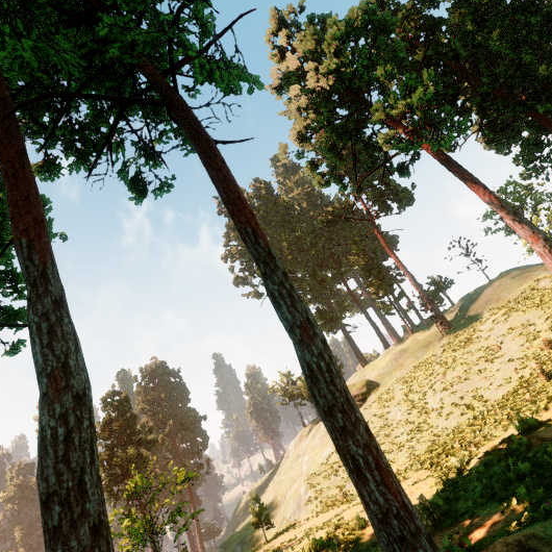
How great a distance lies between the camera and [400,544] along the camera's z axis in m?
4.41

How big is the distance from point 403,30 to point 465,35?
14.8 meters

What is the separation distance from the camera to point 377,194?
49079mm

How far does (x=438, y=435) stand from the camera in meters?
23.1

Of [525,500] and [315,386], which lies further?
[525,500]

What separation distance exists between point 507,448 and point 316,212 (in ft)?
198

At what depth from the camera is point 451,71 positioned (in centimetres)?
2708

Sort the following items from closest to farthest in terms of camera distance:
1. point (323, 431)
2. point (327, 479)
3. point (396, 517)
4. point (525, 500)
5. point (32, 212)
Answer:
point (396, 517) < point (32, 212) < point (525, 500) < point (327, 479) < point (323, 431)

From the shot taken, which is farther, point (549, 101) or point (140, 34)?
point (549, 101)

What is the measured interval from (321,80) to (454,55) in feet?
42.9

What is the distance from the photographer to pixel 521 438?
9.65 m

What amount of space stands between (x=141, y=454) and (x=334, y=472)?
22.3 m

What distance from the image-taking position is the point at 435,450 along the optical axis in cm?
1662

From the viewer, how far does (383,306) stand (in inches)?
2005

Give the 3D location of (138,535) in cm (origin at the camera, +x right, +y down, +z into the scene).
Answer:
(-682, 1275, 1633)

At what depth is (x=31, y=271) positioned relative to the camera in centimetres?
583

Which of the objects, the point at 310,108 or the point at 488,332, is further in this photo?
the point at 488,332

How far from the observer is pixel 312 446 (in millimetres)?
40601

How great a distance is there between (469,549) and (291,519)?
3214 cm

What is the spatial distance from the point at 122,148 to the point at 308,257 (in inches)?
2179

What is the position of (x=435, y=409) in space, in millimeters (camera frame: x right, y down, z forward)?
(11669, 9810, 25397)

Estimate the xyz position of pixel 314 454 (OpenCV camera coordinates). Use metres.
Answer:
(4.19, 20.20, 38.53)

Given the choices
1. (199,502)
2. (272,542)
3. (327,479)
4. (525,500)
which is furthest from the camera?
(199,502)
